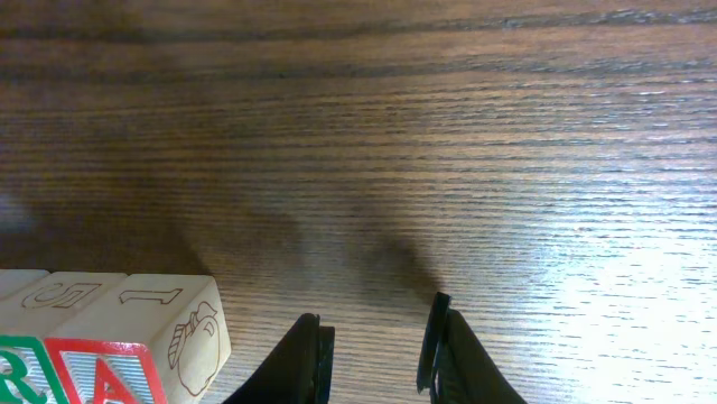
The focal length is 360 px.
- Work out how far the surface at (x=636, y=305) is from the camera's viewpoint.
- ~92 millimeters
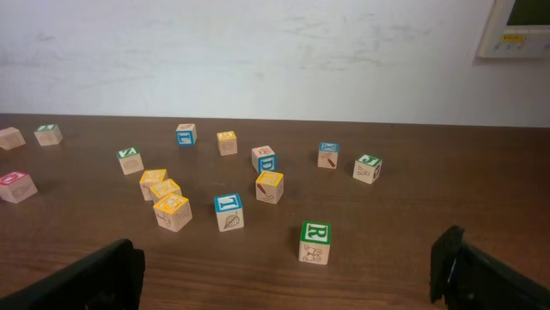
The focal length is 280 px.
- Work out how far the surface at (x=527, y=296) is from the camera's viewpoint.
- ~60 millimeters
